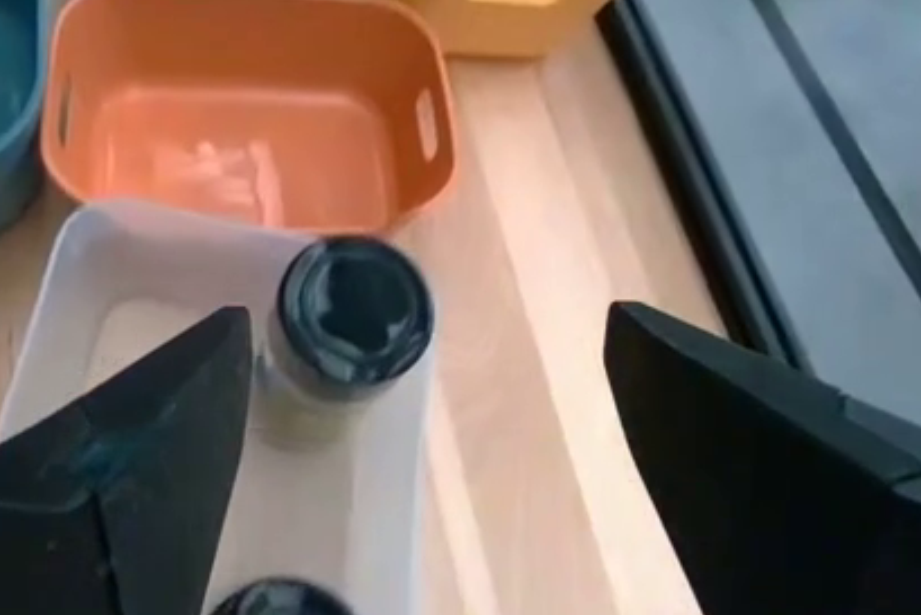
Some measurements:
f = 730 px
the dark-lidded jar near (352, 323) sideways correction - Left by 0.012m
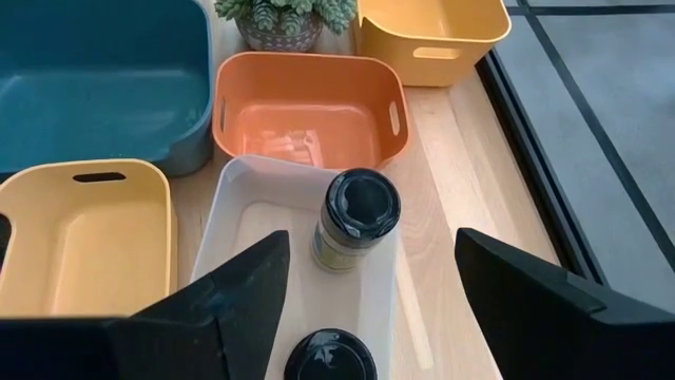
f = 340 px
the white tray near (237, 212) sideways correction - Left by 0.095m
